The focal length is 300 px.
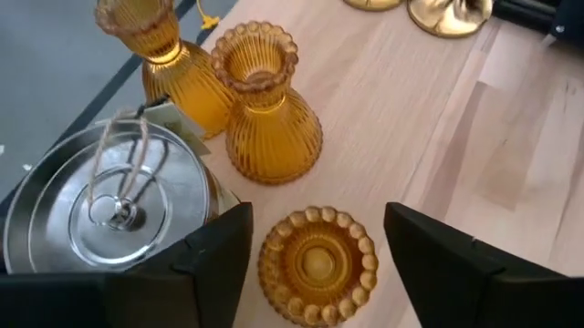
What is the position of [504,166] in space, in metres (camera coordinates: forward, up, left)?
(0.353, 0.001, -0.253)

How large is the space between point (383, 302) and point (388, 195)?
168 millimetres

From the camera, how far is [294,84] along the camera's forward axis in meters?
0.23

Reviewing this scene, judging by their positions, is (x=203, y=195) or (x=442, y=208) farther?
(x=442, y=208)

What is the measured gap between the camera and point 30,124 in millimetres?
1360

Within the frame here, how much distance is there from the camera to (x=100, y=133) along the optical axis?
12.3 centimetres

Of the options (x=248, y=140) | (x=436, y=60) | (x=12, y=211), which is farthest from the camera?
(x=436, y=60)

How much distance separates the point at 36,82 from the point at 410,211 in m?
1.93

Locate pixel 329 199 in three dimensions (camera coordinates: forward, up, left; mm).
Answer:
(197, -22, -24)

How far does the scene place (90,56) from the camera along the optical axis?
1480 mm

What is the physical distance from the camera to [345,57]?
0.775 ft

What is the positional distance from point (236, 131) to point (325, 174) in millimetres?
66

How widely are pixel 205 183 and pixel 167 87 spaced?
0.10m

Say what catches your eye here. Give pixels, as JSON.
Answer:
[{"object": "amber holder", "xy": [317, 267]}]

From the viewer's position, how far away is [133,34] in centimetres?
14.3

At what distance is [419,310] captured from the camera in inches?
3.31

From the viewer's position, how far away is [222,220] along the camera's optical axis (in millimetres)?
88

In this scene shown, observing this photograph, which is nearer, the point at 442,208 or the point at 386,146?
the point at 386,146
